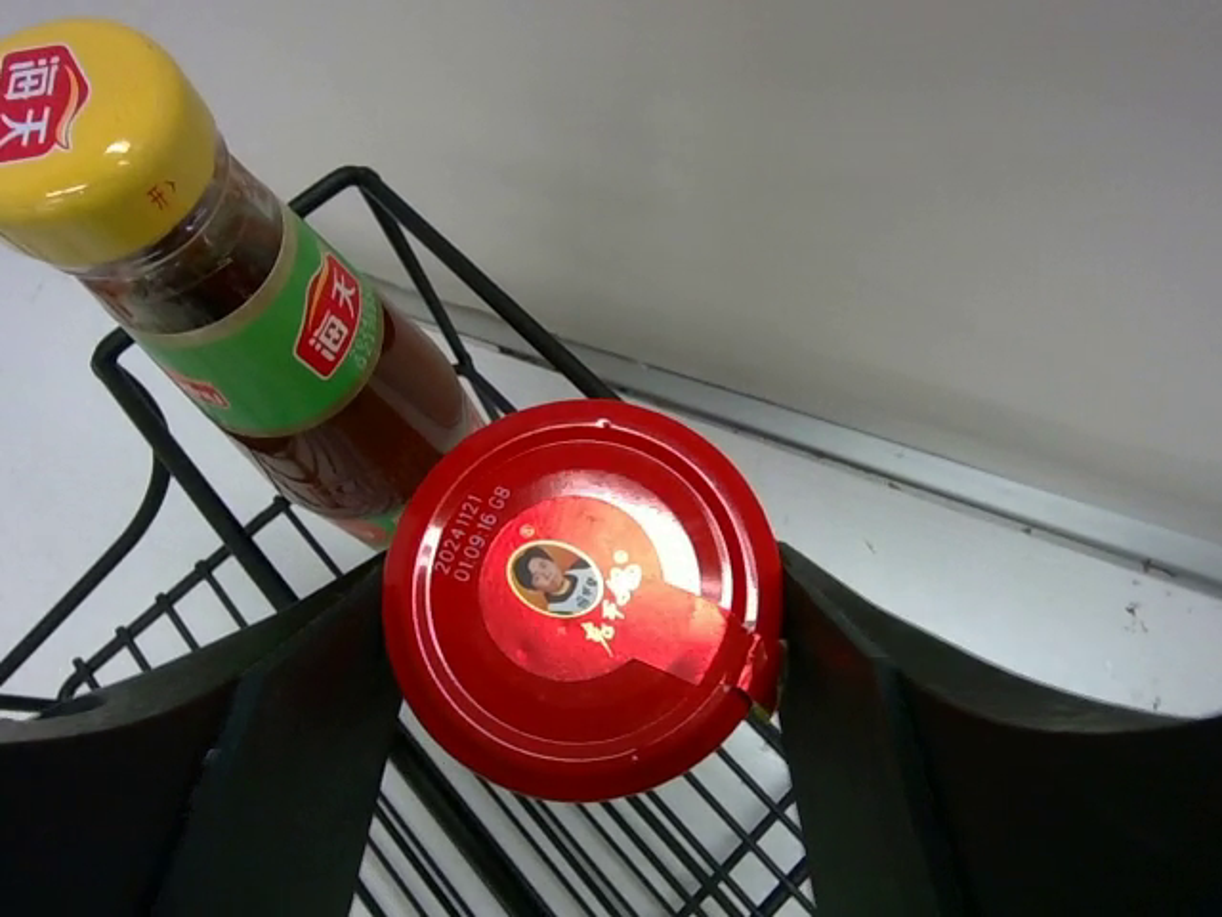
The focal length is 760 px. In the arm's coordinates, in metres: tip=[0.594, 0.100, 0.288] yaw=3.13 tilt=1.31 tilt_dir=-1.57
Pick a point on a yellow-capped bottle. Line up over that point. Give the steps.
Yellow-capped bottle: at (125, 191)
Going straight down, the gripper lands at: (588, 561)
Error right in the picture ≈ -0.052 m
Error up in the picture ≈ 0.027 m
Picture right, in the arm's axes = (cos(yaw), sin(yaw)) = (cos(3.13), sin(3.13)) = (-1.000, 0.012)
Picture up, in the arm's axes = (-sin(yaw), cos(yaw)) = (-0.012, -1.000)
Move = error right × picture right + error up × picture up = -0.052 × (-1.000, 0.012) + 0.027 × (-0.012, -1.000) = (0.052, -0.028) m
Goal = tip + move = (0.594, 0.100) + (0.052, -0.028) = (0.646, 0.072) m
Length of the move = √(0.052² + (-0.028)²) = 0.059 m
Lined up before moving (within 0.02 m)? 0.059 ≥ 0.02, so no
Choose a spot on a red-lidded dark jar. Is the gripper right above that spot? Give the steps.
Red-lidded dark jar: at (583, 610)
Going straight down, the gripper lands at: (588, 561)
Error right in the picture ≈ 0.002 m
Error up in the picture ≈ -0.017 m
Picture right, in the arm's axes = (cos(yaw), sin(yaw)) = (cos(3.13), sin(3.13)) = (-1.000, 0.012)
Picture up, in the arm's axes = (-sin(yaw), cos(yaw)) = (-0.012, -1.000)
Move = error right × picture right + error up × picture up = 0.002 × (-1.000, 0.012) + (-0.017) × (-0.012, -1.000) = (-0.002, 0.017) m
Goal = tip + move = (0.594, 0.100) + (-0.002, 0.017) = (0.592, 0.117) m
Length of the move = √((-0.002)² + 0.017²) = 0.017 m
Lined up (within 0.02 m)? 0.017 < 0.02, so yes
